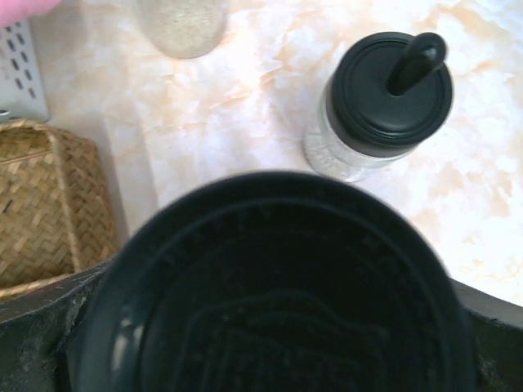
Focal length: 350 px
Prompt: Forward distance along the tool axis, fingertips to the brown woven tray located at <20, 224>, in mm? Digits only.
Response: 79

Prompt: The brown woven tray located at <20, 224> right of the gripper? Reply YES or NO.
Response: NO

